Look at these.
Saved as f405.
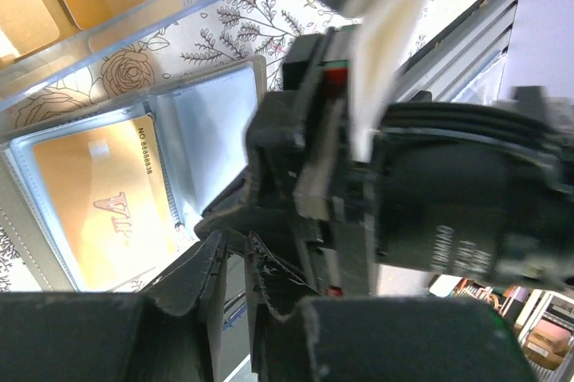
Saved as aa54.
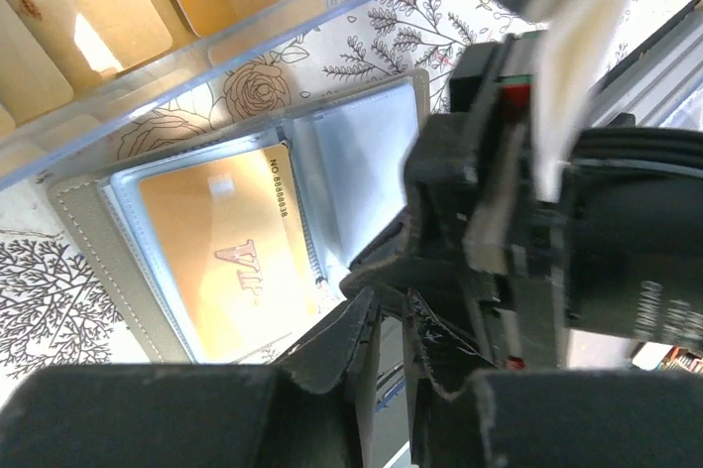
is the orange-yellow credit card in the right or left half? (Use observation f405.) left
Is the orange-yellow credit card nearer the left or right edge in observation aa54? left
